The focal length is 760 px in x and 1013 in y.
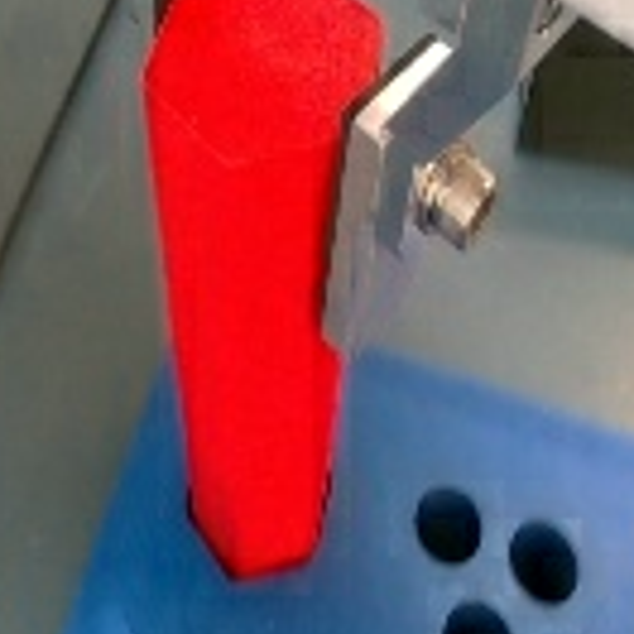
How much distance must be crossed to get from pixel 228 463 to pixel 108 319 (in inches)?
6.15

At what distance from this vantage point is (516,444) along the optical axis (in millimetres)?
231

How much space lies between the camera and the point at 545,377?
11.80 inches

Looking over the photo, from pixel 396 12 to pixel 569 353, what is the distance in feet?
0.53

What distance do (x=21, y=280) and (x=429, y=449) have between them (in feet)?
0.62

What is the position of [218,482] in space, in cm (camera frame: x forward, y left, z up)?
(18.1, 2.4, -3.0)

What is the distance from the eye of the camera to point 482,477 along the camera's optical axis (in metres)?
0.23

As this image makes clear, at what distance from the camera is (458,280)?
0.32 m

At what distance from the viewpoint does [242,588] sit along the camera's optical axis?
0.690 ft

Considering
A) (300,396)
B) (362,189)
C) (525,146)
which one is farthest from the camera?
(525,146)

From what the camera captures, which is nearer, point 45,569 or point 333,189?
point 333,189

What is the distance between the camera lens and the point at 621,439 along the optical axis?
0.762 feet

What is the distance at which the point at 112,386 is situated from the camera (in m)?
0.29

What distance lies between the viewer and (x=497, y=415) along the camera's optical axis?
0.772ft

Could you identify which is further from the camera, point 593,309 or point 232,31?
point 593,309

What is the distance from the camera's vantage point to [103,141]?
1.155 feet

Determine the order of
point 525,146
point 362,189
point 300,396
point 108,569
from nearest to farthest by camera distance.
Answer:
point 362,189
point 300,396
point 108,569
point 525,146

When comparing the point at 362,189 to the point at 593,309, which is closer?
the point at 362,189

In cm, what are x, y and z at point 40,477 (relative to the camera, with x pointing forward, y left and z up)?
(27.8, 10.6, -4.7)

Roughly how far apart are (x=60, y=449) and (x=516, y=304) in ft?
0.61

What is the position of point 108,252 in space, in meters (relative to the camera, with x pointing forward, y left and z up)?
(0.324, 0.092, 0.021)

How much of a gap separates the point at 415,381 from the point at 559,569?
0.06 meters

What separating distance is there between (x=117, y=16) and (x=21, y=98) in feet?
0.24
